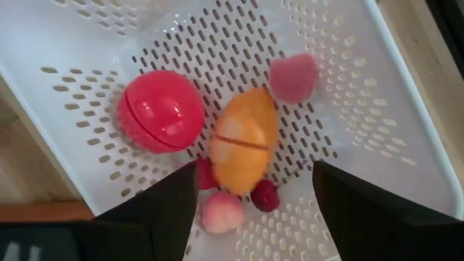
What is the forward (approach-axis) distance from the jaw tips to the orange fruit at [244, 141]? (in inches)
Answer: 1.6 inches.
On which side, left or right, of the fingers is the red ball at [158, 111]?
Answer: Left.
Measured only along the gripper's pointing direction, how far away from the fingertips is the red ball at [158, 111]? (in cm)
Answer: 3.2 centimetres.
